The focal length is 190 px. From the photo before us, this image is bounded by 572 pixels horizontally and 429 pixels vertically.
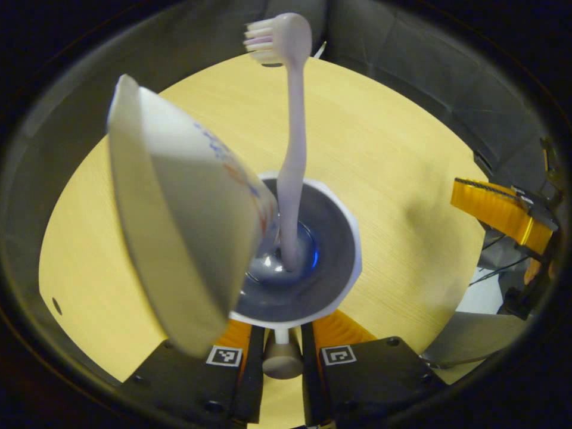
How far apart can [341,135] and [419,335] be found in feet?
1.379

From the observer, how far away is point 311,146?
0.903ft

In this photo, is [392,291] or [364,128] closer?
[392,291]

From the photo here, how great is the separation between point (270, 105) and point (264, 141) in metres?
0.103

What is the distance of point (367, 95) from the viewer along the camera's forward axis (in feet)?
1.058

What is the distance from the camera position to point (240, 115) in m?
0.289

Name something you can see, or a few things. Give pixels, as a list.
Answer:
- toothbrush (291,155)
- tube (181,220)
- cup (345,238)

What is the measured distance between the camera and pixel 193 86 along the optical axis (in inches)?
12.48

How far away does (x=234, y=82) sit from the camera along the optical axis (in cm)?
31.8

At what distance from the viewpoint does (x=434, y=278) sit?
0.228m

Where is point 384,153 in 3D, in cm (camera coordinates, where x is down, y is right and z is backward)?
(-11.9, 16.7, -28.0)

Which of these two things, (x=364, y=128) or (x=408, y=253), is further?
(x=364, y=128)

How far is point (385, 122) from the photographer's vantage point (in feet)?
0.987

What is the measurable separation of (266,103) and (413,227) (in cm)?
35.0

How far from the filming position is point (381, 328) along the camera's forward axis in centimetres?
20.9

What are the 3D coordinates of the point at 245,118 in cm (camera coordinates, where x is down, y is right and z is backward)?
(-19.1, -7.0, -28.8)

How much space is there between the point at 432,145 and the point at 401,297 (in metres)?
0.350
